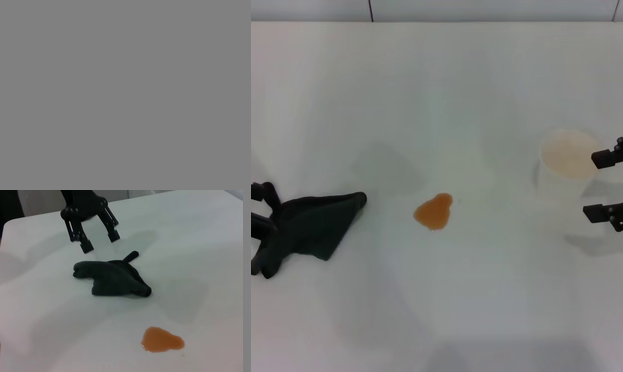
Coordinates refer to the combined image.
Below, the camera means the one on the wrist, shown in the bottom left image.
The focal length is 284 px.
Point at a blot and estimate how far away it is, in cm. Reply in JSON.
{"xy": [161, 339], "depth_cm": 37.8}
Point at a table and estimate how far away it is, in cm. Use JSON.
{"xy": [212, 243], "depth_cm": 57.1}
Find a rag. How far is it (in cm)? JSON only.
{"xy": [112, 278], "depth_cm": 44.8}
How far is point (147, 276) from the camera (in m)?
0.492
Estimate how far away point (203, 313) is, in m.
0.414
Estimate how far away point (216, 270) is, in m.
0.498
